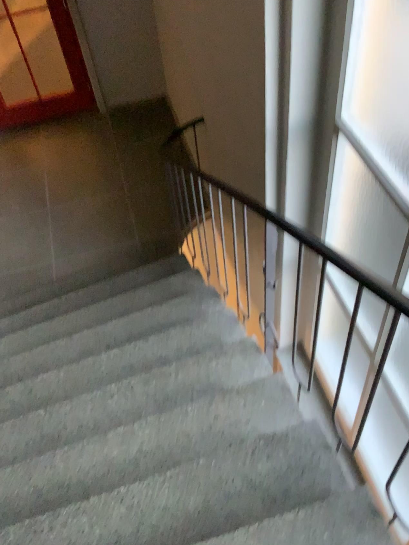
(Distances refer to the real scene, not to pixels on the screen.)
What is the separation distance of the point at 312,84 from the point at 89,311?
1.88 metres

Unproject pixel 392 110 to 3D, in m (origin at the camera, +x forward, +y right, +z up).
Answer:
(1.82, 0.66, 0.57)

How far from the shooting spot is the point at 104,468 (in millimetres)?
1967

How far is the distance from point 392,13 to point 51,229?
11.1ft

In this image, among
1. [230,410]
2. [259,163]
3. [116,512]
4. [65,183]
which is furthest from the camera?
[65,183]

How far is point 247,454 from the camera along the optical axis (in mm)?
1890

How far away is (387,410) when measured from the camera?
2.16m

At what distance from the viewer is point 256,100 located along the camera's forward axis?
94.6 inches

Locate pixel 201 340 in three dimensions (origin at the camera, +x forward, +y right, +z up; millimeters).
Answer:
(2656, -17, -352)

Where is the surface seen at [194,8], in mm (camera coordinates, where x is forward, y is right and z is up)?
(3092, -63, 1578)

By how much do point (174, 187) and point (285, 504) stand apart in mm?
2297

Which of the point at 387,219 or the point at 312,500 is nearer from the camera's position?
the point at 312,500

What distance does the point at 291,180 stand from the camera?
244 cm

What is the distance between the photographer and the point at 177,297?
3071 millimetres

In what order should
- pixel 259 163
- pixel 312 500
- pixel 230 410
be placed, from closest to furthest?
pixel 312 500 → pixel 230 410 → pixel 259 163

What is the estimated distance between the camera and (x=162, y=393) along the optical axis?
7.60 feet

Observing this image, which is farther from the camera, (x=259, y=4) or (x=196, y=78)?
(x=196, y=78)

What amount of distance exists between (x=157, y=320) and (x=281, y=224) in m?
0.94

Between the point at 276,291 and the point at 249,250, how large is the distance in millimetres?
545

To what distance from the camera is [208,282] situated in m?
3.18

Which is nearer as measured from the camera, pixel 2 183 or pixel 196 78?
pixel 196 78

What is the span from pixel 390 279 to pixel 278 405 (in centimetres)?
67

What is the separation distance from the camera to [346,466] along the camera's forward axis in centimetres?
169
